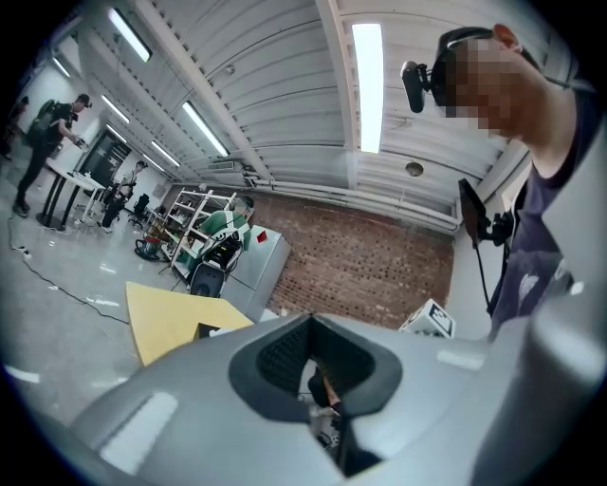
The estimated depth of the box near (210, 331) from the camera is 0.36 m.
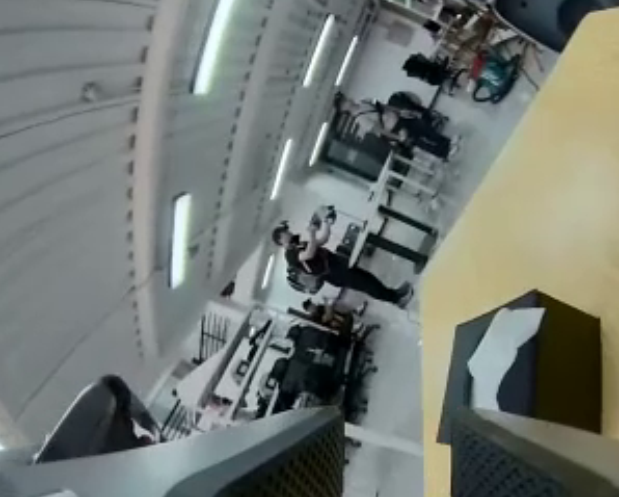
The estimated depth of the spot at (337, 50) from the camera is 4.56 m.
